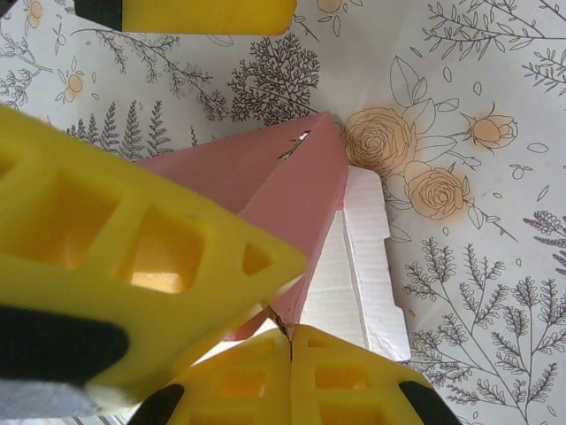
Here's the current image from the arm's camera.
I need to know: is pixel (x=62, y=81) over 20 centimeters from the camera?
yes

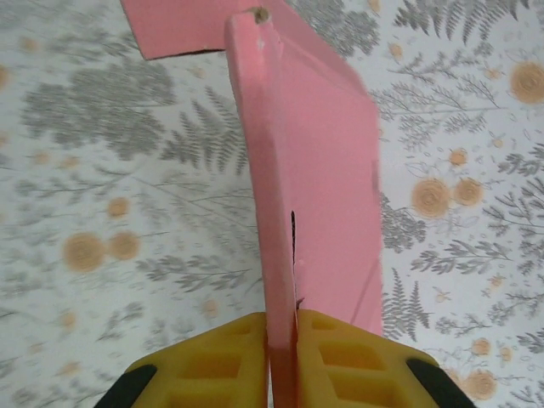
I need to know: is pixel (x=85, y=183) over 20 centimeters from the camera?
yes

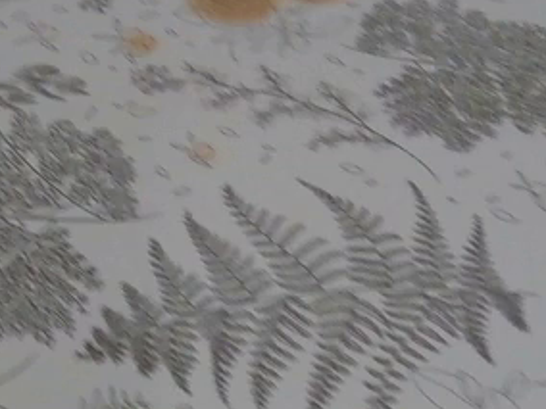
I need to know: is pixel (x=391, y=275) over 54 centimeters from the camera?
no

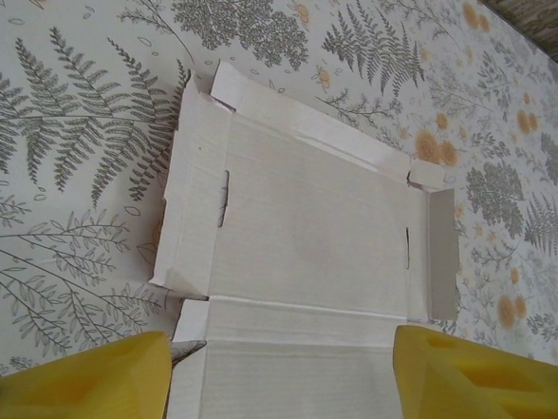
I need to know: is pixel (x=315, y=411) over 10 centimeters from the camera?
yes

